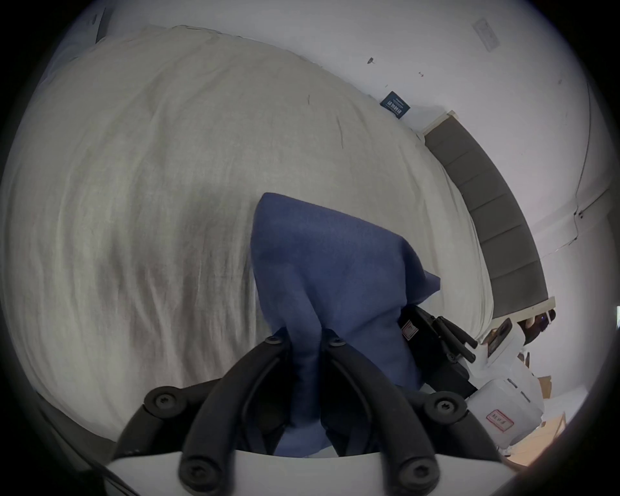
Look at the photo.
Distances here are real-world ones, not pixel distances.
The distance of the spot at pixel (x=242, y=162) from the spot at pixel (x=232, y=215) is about 6 cm.
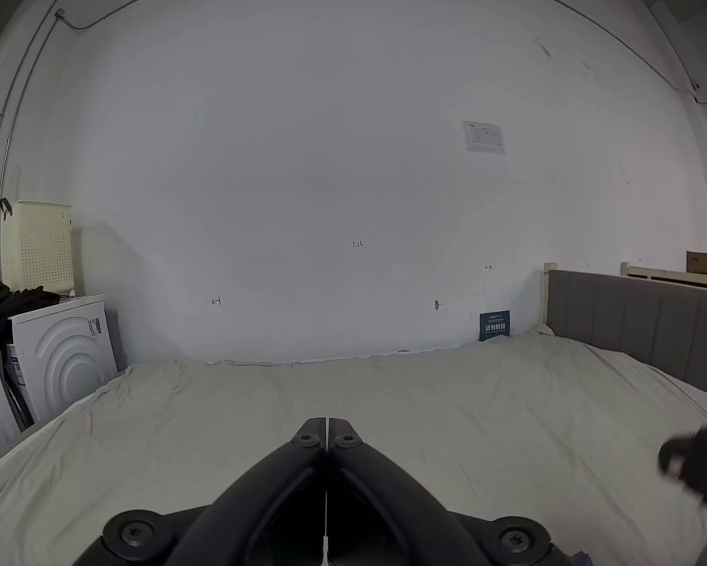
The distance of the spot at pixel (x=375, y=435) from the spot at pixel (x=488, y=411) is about 30 cm.
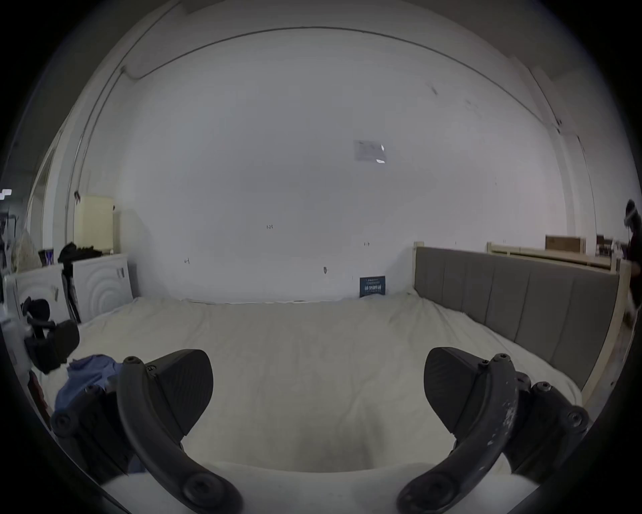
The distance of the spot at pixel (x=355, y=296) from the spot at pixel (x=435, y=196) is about 93 cm.
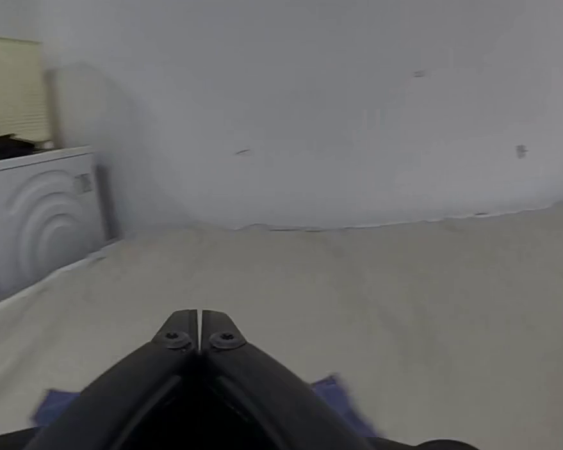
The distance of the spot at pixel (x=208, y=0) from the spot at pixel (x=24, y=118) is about 88 cm.
